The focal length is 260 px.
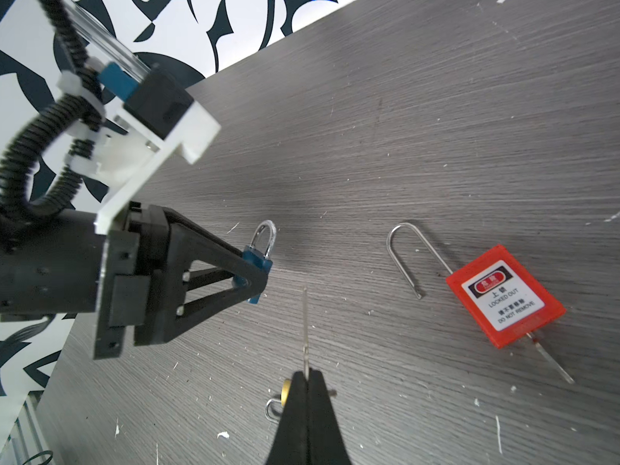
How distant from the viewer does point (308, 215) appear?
28.5cm

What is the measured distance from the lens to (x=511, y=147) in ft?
0.649

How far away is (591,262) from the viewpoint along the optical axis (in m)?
0.152

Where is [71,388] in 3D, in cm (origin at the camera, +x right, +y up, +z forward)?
(-42.5, -26.0, 45.5)

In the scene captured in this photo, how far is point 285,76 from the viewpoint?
1.363 ft

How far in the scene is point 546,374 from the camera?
0.478 feet

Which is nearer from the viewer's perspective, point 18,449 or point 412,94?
point 412,94

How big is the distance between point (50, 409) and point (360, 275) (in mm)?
639

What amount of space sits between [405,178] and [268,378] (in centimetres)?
21.4

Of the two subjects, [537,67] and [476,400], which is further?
[537,67]

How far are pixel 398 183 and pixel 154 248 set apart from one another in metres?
0.199

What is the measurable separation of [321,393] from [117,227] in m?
0.131

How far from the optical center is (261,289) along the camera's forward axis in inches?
7.96

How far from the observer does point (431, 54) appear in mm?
270

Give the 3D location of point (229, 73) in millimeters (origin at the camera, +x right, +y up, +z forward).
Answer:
(-166, 305, 536)

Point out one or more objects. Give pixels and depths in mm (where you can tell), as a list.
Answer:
- red safety padlock (505, 295): 151 mm
- thin key (305, 330)

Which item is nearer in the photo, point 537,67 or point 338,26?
point 537,67

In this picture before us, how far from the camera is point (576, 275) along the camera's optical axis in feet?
0.502
